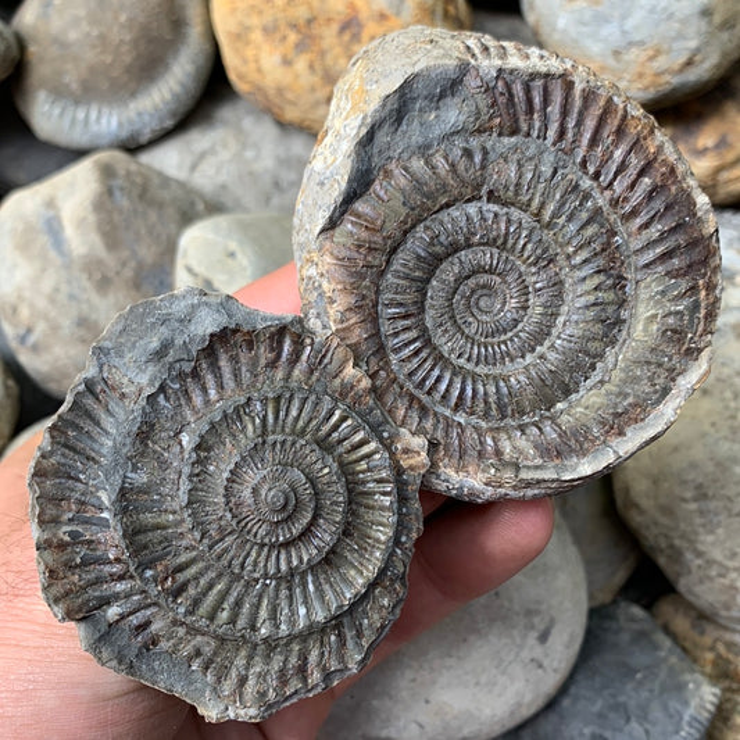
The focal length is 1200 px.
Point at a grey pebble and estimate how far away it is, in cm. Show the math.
Location: (628, 685)
Opposite edges: (506, 735), (697, 671)
Size in pixels = √((697 - 506)² + (735 - 671)²) = 201 px
Actual size ≈ 4.9 cm
Distance from the camera = focal length × actual size / size in pixels = 1200 × 4.9 / 201 = 29.3 cm
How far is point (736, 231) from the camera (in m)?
0.287
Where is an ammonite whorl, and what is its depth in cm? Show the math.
Location: (507, 258)
Opposite edges: (386, 38), (619, 458)
Size in pixels = √((619 - 386)² + (458 - 38)²) = 480 px
Actual size ≈ 8.9 cm
Distance from the camera = focal length × actual size / size in pixels = 1200 × 8.9 / 480 = 22.2 cm
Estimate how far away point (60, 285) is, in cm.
30.4
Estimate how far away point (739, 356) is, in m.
0.272
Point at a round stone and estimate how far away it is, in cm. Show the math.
Location: (232, 250)
Opposite edges: (175, 267), (289, 233)
Size in pixels = √((289 - 175)² + (267 - 233)²) = 119 px
Actual size ≈ 2.8 cm
Distance from the camera = focal length × actual size / size in pixels = 1200 × 2.8 / 119 = 28.2 cm
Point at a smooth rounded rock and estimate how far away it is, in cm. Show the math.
Location: (233, 154)
Opposite edges: (138, 150), (303, 170)
Size in pixels = √((303 - 138)² + (170 - 150)²) = 166 px
Actual size ≈ 4.6 cm
Distance from the camera = focal length × actual size / size in pixels = 1200 × 4.6 / 166 = 33.3 cm
